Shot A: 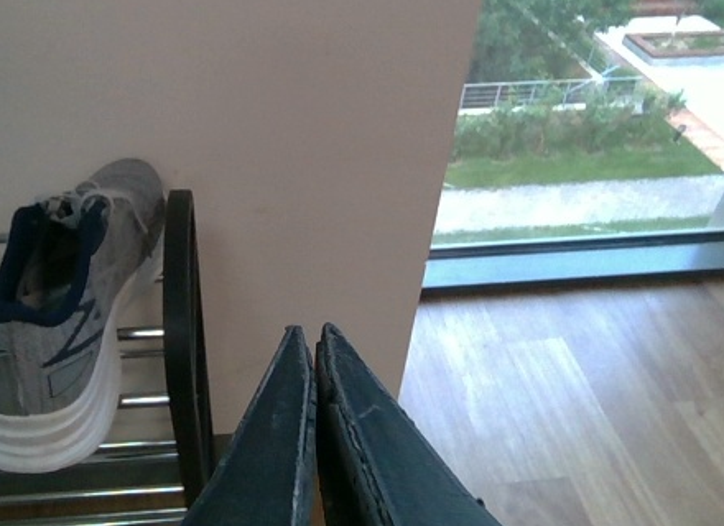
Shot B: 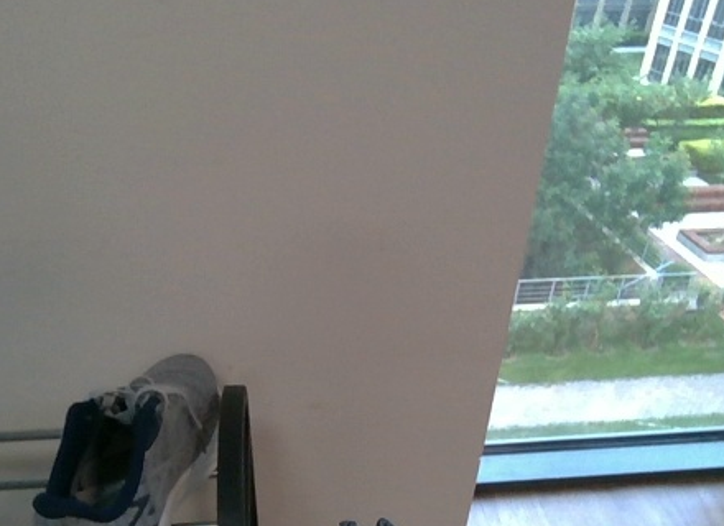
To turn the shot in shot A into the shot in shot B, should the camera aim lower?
no
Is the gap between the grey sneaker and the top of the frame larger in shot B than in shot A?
yes
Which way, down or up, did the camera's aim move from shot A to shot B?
up
